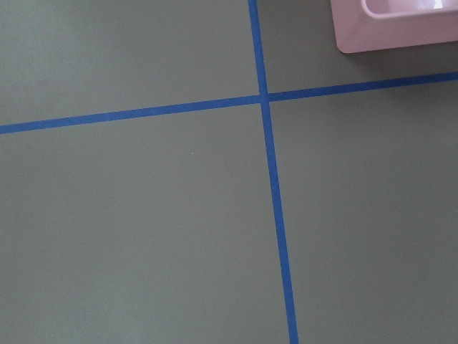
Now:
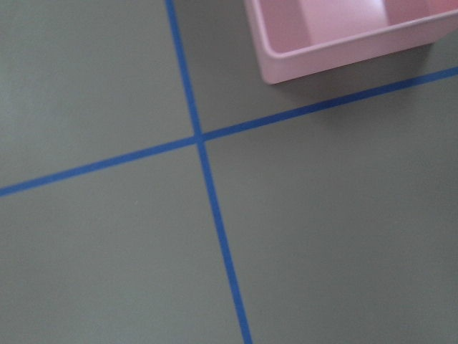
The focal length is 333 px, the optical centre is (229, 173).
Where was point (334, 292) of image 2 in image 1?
[435, 244]
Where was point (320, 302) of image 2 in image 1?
[417, 250]
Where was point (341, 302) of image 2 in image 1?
[439, 256]
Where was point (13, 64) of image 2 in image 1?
out of view
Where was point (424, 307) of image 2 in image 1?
out of view
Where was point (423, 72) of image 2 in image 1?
out of view
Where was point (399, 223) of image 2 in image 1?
out of view
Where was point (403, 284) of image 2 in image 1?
out of view
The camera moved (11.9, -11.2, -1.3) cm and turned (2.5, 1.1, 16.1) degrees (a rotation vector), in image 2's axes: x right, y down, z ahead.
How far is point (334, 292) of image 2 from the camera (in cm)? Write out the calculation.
Match in image 1: (435, 244)
Lens distortion: small
Corrected for the turn = (435, 244) rotated by (-2.5, -1.1, -16.1) degrees = (441, 199)
Disparity in x = 441 - 334 = 107 px
Pixels from centre = 441 - 229 = 212 px
Depth = (focal length * move right - pixels from centre * move ahead) / disparity = (333 * 11.9 - 212 * (-1.3)) / 107 = (3962.7 - (-275.6)) / 107 = 4238.3 / 107 = 39.6 cm
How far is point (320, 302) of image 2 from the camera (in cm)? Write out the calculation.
Match in image 1: (417, 250)
Lens distortion: small
Corrected for the turn = (417, 250) rotated by (-2.5, -1.1, -16.1) degrees = (426, 210)
Disparity in x = 426 - 320 = 106 px
Pixels from centre = 426 - 229 = 197 px
Depth = (focal length * move right - pixels from centre * move ahead) / disparity = (333 * 11.9 - 197 * (-1.3)) / 106 = (3962.7 - (-256.1)) / 106 = 4218.8 / 106 = 39.8 cm
